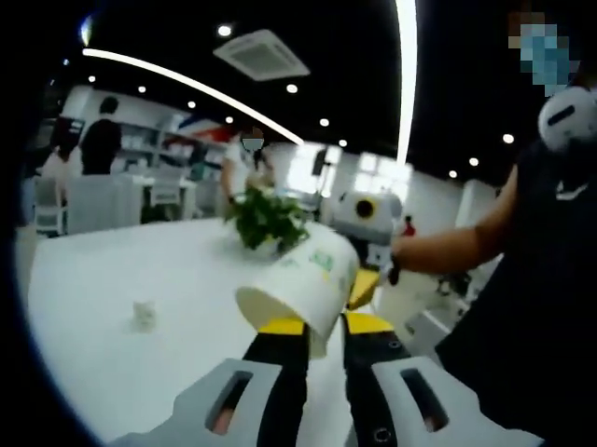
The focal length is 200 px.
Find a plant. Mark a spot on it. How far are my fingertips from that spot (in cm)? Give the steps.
Where the fingertips would meet: pixel (314, 305), depth: about 12.4 cm
Plant: pixel (264, 216), depth: about 77.7 cm
Forward = object depth - fingertip depth = 77.7 - 12.4 = 65.3 cm
Right of the fingertips: about -21.4 cm
Down from the fingertips: about -10.0 cm
Total distance = sqrt(forward^2 + right^2 + down^2) = sqrt(65.3^2 + (-21.4)^2 + (-10.0)^2) = 69.4 cm
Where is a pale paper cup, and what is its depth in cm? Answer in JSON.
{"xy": [308, 284], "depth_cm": 10.5}
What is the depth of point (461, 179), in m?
4.597
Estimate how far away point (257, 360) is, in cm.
6.6
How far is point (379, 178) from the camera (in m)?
5.536
